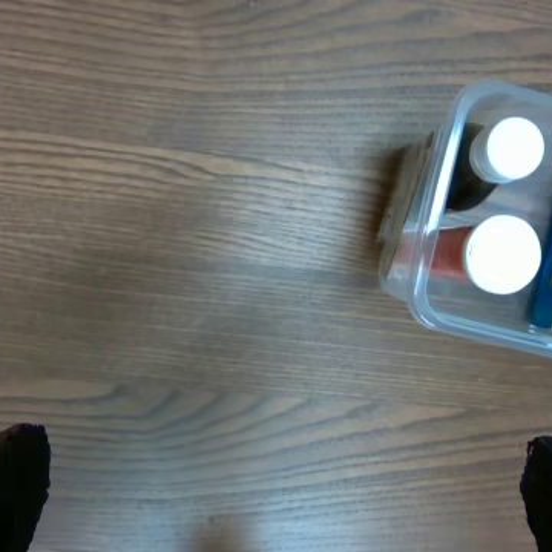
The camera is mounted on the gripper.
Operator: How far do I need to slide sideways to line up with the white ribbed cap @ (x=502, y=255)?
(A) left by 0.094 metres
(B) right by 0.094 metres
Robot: (B)
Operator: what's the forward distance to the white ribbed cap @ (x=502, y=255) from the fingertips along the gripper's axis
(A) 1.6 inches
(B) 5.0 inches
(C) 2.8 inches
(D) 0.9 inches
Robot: (B)
